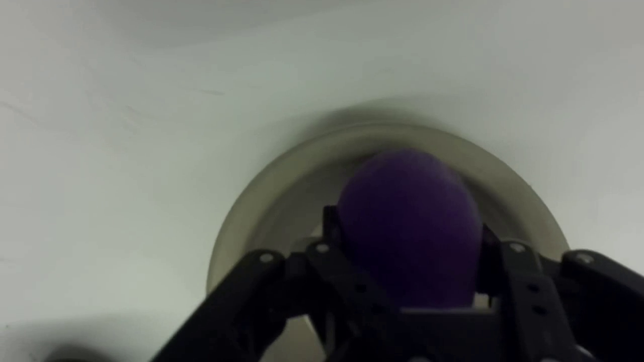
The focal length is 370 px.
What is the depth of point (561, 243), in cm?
16.9
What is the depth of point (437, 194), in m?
0.133
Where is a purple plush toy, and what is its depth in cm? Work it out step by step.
Pixel: (410, 219)
Edges: (342, 228), (481, 228)
Size in pixels = 481 − 342 = 139 px
True size ≈ 5.0 cm
Distance from the camera = focal length × true size / size in pixels = 370 × 5.0 / 139 = 13.3 cm
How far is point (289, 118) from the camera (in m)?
0.188
